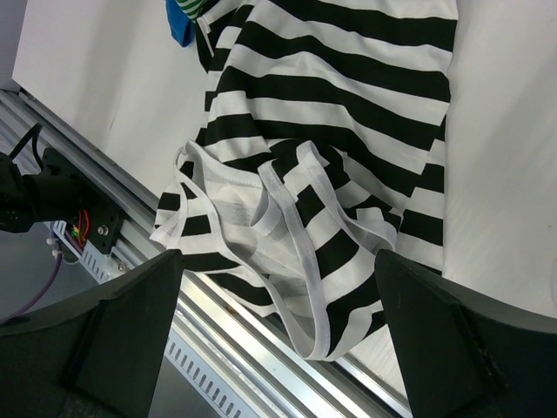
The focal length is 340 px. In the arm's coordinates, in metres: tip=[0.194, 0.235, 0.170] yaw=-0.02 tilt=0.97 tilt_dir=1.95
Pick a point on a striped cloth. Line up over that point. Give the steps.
Striped cloth: pixel (312, 169)
Going straight down, the gripper lands at: (354, 239)
Offset right in the image ≈ -0.026 m
Offset up in the image ≈ 0.049 m
Image right, in the arm's axes = (cos(yaw), sin(yaw)) = (cos(-0.02), sin(-0.02)) = (1.000, -0.020)
Image up, in the arm's axes = (-sin(yaw), cos(yaw)) = (0.020, 1.000)
Move = offset right × image right + offset up × image up = -0.026 × (1.000, -0.020) + 0.049 × (0.020, 1.000) = (-0.025, 0.050) m
Target = tip + move = (0.194, 0.235) + (-0.025, 0.050) = (0.169, 0.285) m
Length of the move = √((-0.025)² + 0.050²) = 0.056 m
Lined up before the move (within 0.02 m)? 0.056 ≥ 0.02, so no
